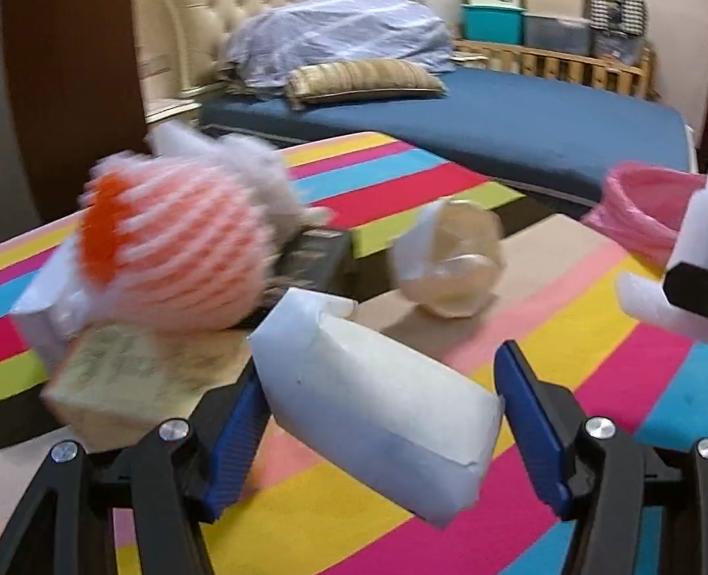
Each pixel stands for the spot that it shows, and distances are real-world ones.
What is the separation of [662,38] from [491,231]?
4033mm

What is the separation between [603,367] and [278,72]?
1651 millimetres

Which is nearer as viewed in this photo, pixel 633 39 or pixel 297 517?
pixel 297 517

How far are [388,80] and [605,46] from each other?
2293 millimetres

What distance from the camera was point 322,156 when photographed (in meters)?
0.49

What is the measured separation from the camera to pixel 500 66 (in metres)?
2.95

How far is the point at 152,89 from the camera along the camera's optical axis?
5.280 feet

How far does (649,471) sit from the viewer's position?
0.06 metres

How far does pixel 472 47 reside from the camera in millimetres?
3005

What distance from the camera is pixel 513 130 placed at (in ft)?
3.29

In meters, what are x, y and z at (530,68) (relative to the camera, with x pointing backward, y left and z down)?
(-2.759, -1.427, -1.782)

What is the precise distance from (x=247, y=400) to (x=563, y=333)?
0.655 ft

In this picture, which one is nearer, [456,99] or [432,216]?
[432,216]

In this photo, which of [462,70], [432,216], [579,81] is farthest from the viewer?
[579,81]

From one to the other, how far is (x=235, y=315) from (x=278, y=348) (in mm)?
70

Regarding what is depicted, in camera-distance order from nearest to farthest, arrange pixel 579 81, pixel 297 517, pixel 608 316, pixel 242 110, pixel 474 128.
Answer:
pixel 297 517 → pixel 608 316 → pixel 474 128 → pixel 242 110 → pixel 579 81

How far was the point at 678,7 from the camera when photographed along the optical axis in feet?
6.72

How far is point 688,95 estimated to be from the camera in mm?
2433

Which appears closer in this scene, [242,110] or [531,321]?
[531,321]

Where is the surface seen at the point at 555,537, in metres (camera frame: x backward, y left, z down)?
(-0.129, -0.078, 0.105)

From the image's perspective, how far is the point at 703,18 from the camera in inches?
75.67

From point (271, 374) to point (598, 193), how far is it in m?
0.85

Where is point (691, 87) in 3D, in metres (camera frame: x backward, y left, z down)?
(-2.378, -3.026, -1.740)
